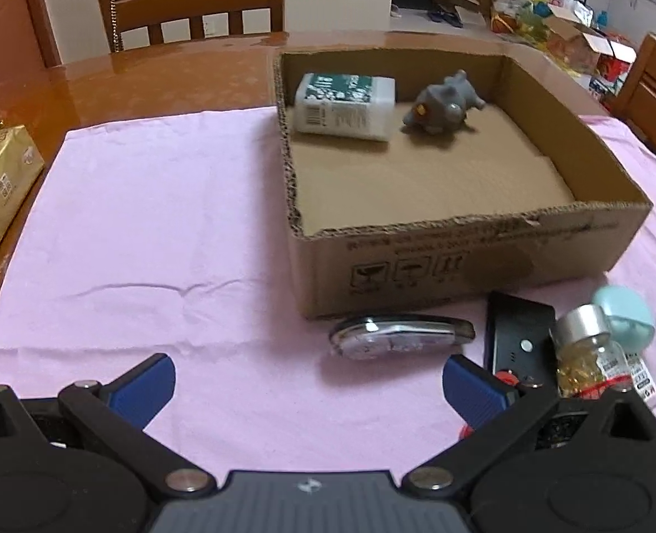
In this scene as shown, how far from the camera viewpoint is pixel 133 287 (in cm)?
25.8

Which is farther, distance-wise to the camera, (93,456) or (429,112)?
(429,112)

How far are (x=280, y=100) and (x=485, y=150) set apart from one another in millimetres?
191

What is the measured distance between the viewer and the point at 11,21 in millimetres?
1206

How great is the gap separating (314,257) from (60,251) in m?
0.21

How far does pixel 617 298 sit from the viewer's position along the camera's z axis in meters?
0.23

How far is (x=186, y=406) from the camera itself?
0.694 feet

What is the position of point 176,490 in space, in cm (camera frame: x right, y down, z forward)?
(-2.4, 3.7, 5.7)

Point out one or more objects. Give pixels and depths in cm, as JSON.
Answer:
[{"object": "silver metal cap", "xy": [582, 325], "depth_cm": 20.6}, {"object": "open brown corrugated cardboard box", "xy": [470, 254], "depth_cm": 22.2}]

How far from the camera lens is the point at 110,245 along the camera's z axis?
281mm

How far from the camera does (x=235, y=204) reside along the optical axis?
31.0 cm

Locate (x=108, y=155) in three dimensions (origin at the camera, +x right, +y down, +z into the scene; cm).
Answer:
(-21.2, -10.8, 35.0)

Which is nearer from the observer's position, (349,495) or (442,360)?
(349,495)

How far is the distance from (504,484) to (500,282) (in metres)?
0.21

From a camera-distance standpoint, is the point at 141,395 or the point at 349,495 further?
the point at 141,395

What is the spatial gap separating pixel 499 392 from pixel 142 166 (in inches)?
13.42

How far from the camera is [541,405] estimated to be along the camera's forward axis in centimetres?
8.6

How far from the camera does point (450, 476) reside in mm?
62
